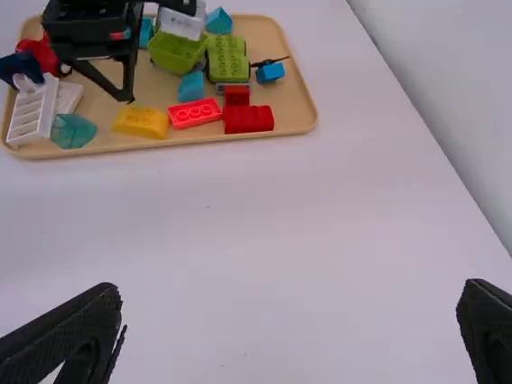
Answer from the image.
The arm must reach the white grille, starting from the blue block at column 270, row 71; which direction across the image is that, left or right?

left

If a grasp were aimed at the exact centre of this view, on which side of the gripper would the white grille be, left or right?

left

